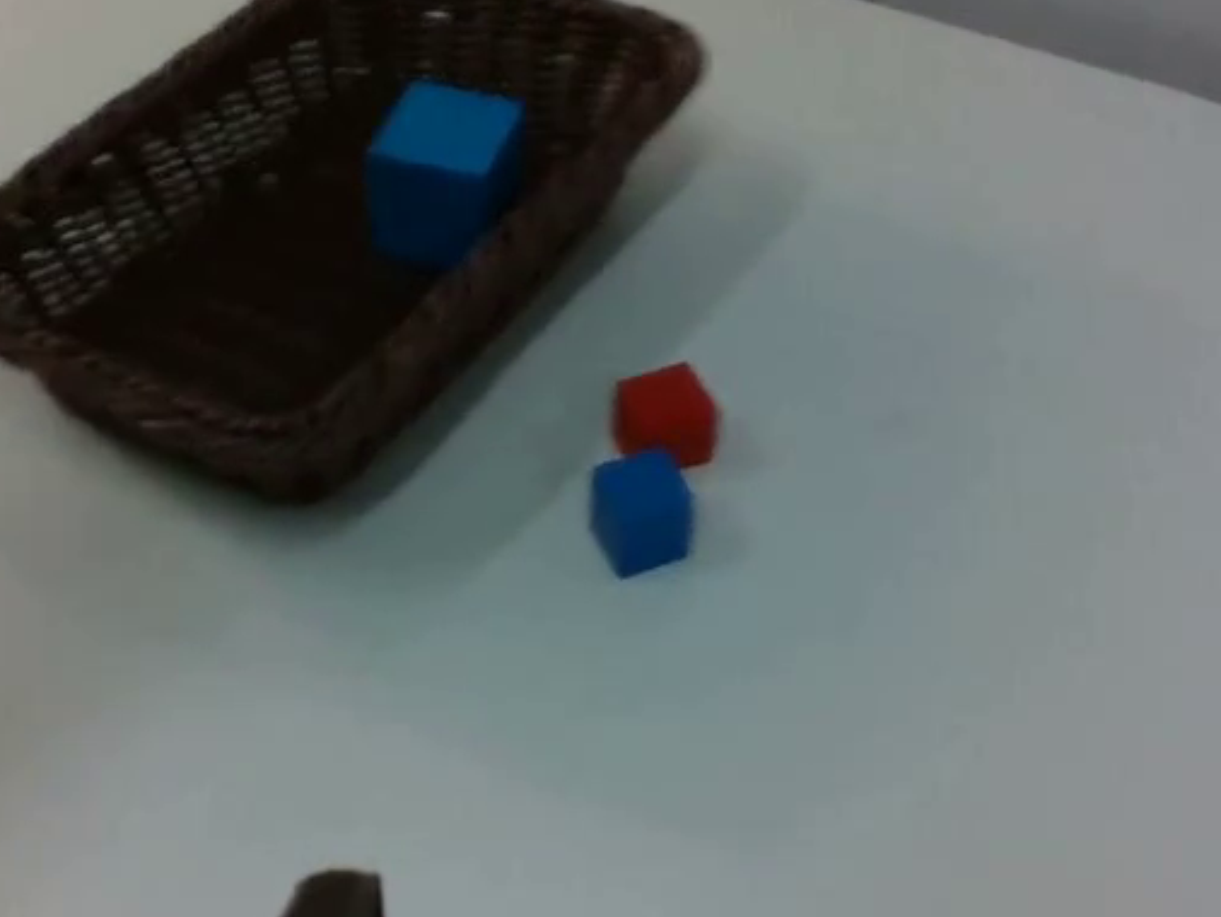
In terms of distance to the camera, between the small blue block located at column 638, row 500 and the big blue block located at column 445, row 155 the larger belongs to the big blue block.
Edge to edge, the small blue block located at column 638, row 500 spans 3.8 cm.
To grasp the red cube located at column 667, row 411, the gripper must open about 3.7 cm.
